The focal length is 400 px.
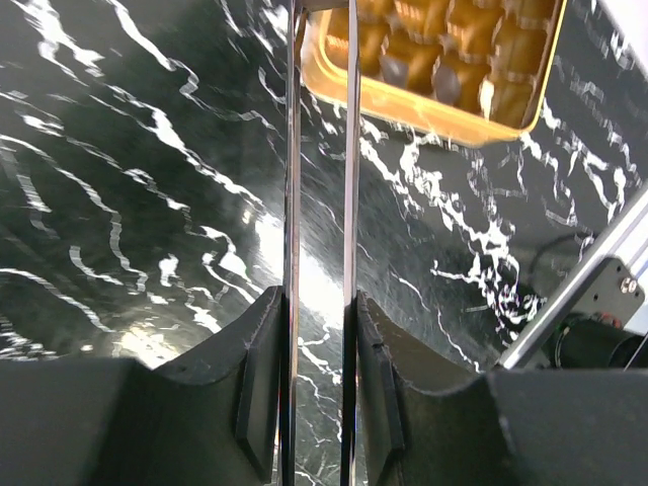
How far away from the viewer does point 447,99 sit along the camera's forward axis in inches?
12.41

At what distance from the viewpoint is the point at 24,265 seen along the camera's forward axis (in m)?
0.272

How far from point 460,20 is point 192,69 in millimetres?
209

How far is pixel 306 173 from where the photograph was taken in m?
0.319

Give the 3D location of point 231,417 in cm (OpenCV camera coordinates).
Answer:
(-1.5, 2.7, 6.1)

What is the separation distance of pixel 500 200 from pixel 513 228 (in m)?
0.031

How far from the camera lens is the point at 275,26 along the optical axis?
302 mm

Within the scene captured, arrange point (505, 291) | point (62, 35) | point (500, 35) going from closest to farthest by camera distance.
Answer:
1. point (62, 35)
2. point (500, 35)
3. point (505, 291)

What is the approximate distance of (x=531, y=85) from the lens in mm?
311

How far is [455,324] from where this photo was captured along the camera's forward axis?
0.371 m

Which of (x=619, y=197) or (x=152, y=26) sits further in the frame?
(x=619, y=197)

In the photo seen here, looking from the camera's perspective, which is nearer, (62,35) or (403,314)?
(62,35)

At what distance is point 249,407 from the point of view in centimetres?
7.4

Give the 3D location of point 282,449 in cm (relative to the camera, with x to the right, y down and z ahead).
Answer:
(-1.3, 6.2, 12.0)

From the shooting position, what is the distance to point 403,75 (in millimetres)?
307

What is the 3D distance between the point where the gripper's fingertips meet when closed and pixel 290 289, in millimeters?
19

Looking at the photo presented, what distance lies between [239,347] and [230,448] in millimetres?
25

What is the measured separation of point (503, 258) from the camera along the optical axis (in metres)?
0.379

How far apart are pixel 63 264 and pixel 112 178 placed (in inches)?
2.78

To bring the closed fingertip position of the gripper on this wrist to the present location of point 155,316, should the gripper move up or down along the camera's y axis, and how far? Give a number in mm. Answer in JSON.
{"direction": "down", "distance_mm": 34}

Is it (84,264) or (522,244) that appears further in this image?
(522,244)

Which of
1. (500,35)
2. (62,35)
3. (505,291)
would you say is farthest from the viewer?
(505,291)

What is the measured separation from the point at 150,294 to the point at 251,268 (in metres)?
0.078

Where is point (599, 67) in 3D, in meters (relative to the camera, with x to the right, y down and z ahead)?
(0.273, -0.178, 0.388)

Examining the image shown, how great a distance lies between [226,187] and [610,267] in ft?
1.281

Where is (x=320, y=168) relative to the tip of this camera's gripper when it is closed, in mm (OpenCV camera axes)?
(-2, -83, 173)

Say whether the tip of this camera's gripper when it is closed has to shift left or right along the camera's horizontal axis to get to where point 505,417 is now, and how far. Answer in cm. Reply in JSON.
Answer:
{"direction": "right", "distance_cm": 1.7}
